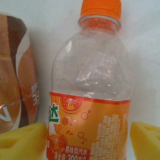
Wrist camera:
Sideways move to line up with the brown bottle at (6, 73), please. Should be 58 mm left.
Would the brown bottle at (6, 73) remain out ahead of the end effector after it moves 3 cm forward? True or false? false
